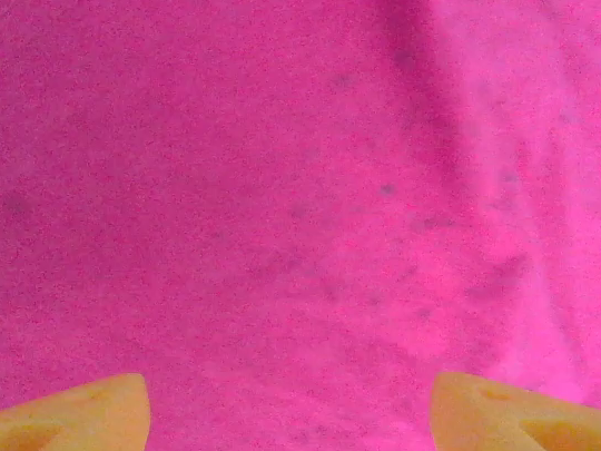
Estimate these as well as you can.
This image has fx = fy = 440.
Give the 3D distance separating the spot at pixel (5, 79) and the spot at pixel (299, 80). -> About 0.070 metres.
The spot at pixel (483, 274) vs the spot at pixel (86, 371): is the first one farther from the camera? -> Yep.
For this image, determine the depth of the spot at pixel (282, 419). -> About 0.149 metres.
Compared with the spot at pixel (299, 80), is the spot at pixel (390, 304) closer to the camera? -> Nope.
What depth does the camera see the spot at pixel (5, 79) at? -> About 0.094 metres.
